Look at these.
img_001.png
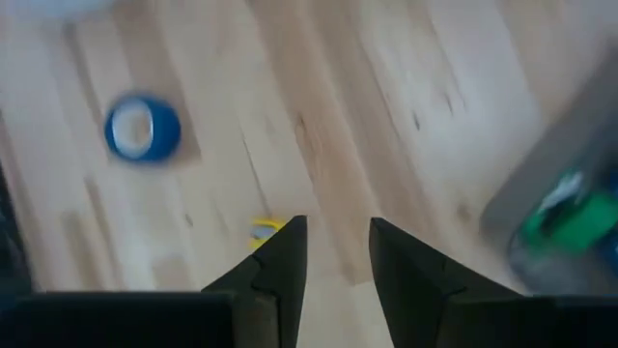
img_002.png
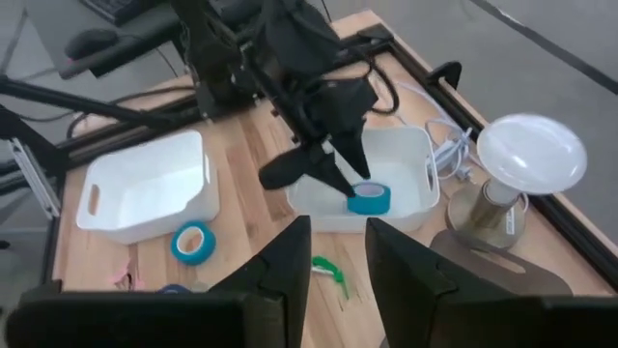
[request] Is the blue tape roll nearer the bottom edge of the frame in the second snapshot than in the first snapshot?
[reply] Yes
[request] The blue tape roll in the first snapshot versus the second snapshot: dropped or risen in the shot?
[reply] Risen
